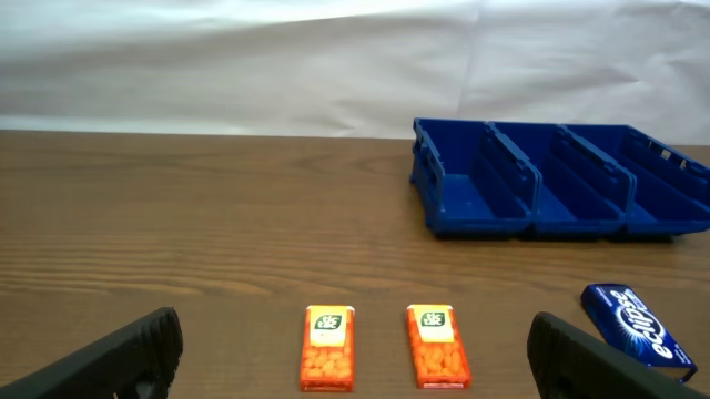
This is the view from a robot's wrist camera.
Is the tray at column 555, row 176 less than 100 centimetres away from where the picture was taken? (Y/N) Y
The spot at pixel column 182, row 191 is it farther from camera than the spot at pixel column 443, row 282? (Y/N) Y
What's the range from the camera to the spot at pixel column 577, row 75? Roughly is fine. 56 centimetres
